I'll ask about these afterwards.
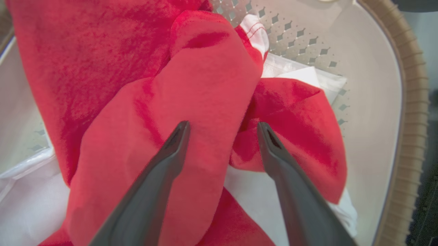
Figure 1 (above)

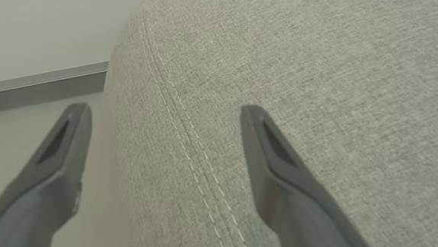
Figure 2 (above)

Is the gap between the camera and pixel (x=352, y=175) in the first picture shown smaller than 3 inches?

Nope

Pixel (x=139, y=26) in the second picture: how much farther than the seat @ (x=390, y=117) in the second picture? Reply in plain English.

Subtracting the depth of the seat @ (x=390, y=117) in the second picture from that of pixel (x=139, y=26) in the second picture gives 3.7 inches.

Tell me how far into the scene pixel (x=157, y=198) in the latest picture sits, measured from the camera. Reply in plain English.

The depth of pixel (x=157, y=198) in the latest picture is 7.3 inches.

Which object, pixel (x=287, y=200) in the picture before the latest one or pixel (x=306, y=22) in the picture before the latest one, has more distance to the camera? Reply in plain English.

Of pixel (x=287, y=200) in the picture before the latest one and pixel (x=306, y=22) in the picture before the latest one, the more distant from the viewpoint is pixel (x=306, y=22) in the picture before the latest one.

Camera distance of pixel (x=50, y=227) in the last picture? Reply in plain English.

The distance between the lens and pixel (x=50, y=227) in the last picture is 3.1 inches.

